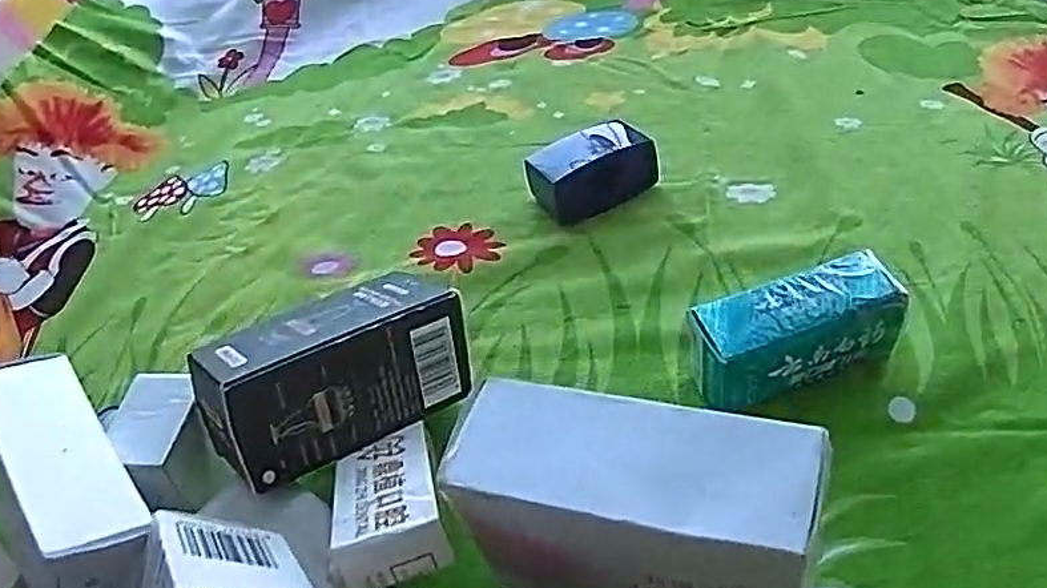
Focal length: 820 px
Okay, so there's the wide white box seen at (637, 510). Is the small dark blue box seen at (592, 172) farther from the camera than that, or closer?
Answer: farther
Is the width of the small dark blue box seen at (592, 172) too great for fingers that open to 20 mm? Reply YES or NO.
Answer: YES
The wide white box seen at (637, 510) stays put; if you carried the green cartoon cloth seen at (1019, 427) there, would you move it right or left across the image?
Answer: left
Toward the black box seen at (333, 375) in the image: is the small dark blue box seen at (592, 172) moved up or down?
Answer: down
